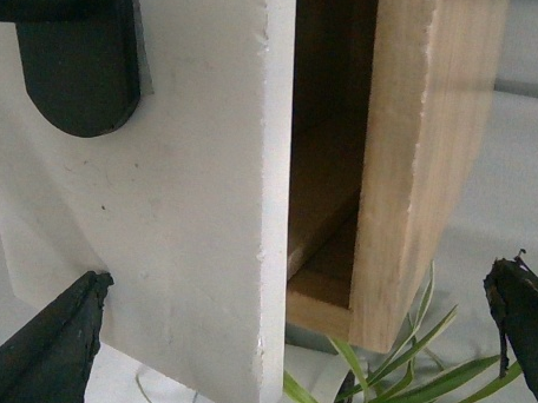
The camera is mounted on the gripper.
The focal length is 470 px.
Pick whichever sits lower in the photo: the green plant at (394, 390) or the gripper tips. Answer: the green plant at (394, 390)
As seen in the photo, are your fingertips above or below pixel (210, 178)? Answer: below
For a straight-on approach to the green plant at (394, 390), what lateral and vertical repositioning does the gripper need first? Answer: 14.1 cm right, 34.4 cm down
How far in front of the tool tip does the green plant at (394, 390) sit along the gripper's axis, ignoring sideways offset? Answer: 21.2 cm
